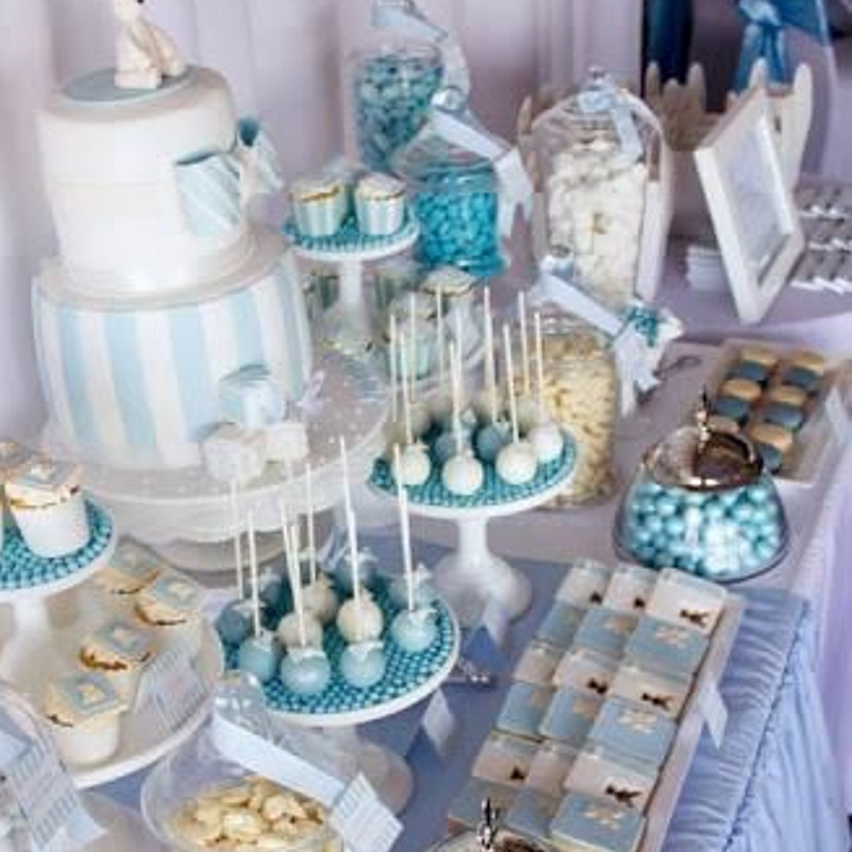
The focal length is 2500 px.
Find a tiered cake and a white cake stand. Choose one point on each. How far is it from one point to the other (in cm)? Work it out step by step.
Tiered cake: at (160, 267), depth ≈ 183.1 cm
White cake stand: at (139, 741), depth ≈ 169.5 cm
Difference across the image ≈ 34.4 cm
Depth difference = 183.1 - 169.5 = 13.6 cm
Total distance = √(difference across the image² + depth difference²) = √(34.4² + 13.6²) = 37.0 cm
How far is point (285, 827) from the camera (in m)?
1.602
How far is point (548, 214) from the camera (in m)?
2.436
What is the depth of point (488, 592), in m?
2.105
